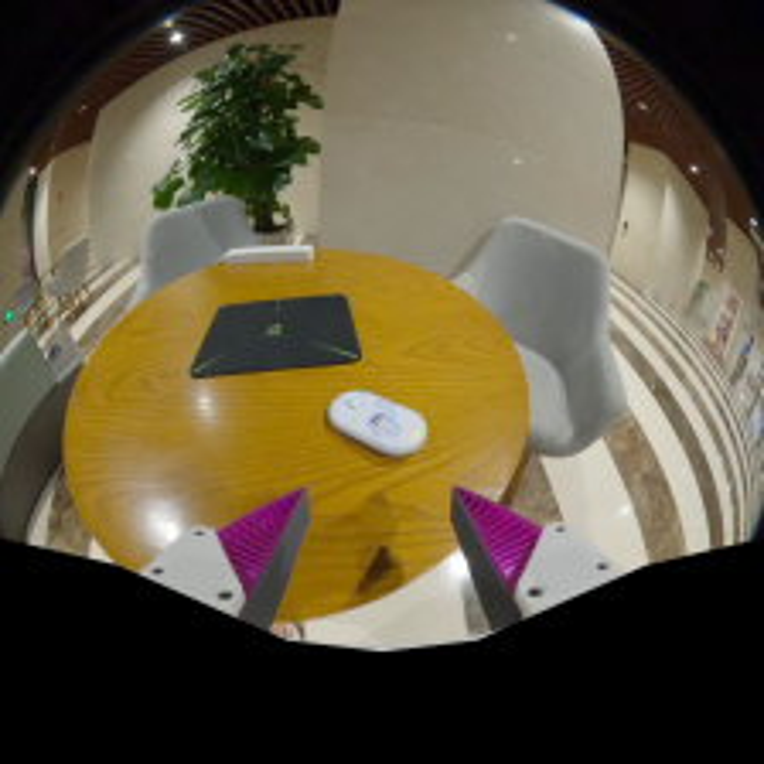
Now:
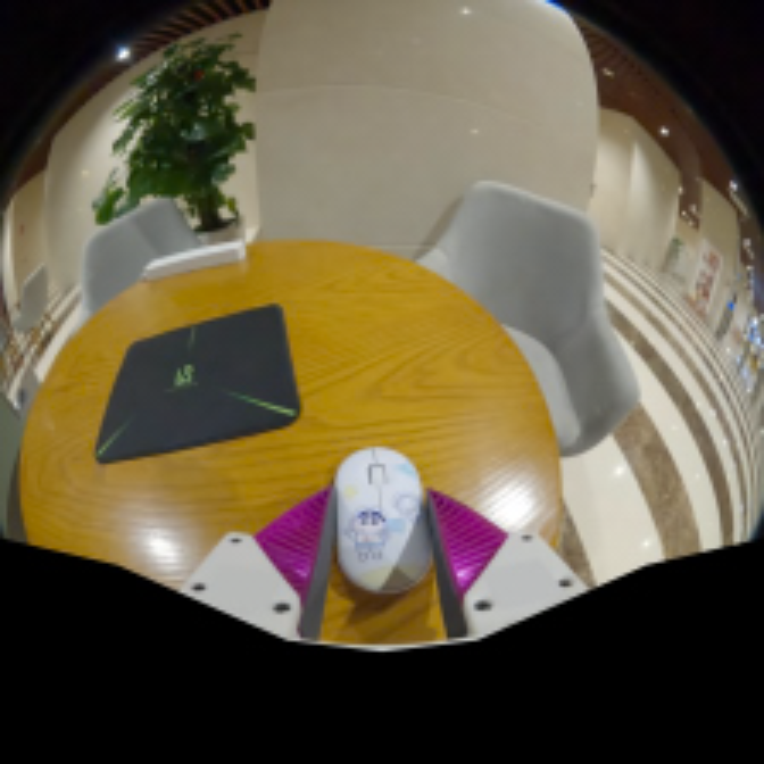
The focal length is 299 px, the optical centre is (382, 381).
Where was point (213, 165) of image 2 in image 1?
[274, 173]
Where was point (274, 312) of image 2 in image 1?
[342, 298]
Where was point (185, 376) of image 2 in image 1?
[275, 329]
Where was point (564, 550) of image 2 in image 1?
hidden
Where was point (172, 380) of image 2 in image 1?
[264, 330]
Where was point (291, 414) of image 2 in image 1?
[355, 357]
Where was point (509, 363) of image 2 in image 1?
[502, 349]
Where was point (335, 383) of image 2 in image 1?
[384, 345]
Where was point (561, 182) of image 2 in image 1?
[583, 220]
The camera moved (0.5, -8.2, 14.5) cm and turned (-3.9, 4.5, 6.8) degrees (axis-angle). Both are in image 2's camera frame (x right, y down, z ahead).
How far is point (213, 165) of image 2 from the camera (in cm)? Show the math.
Match in image 1: (274, 173)
Lens distortion: too large to triangulate
Depth ≈ 92.2 cm
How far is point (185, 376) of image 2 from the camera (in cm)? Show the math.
Match in image 1: (275, 329)
Lens distortion: too large to triangulate
Depth ≈ 27.5 cm
